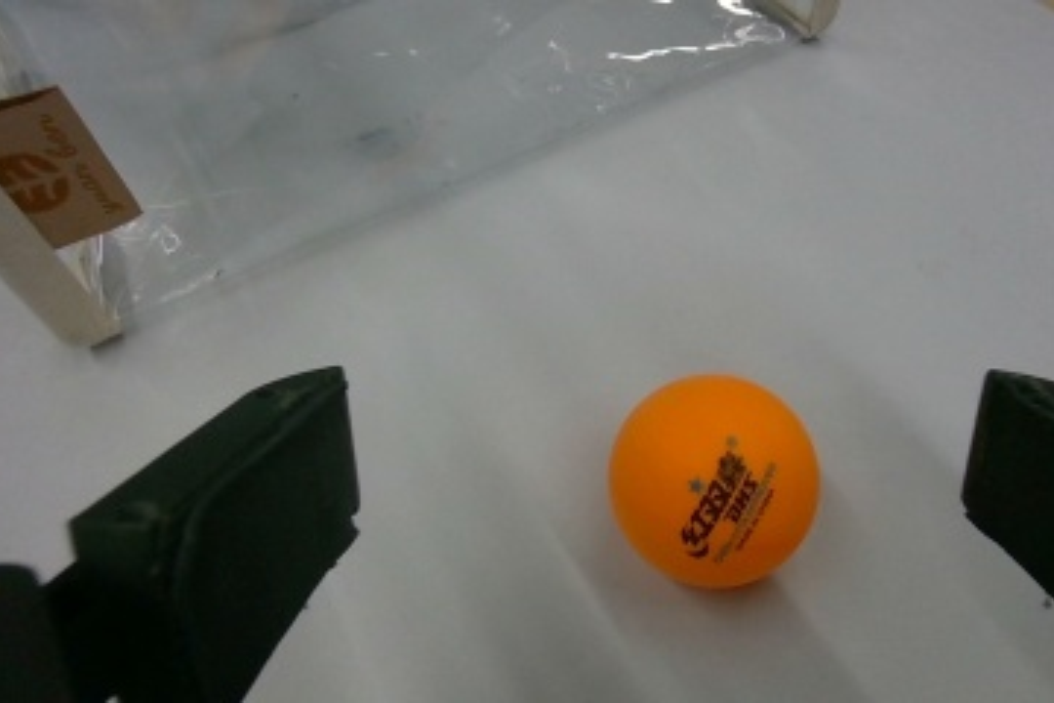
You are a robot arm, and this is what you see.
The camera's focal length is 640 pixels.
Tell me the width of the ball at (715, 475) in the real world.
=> 3.7 centimetres
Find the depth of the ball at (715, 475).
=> 10.4 centimetres
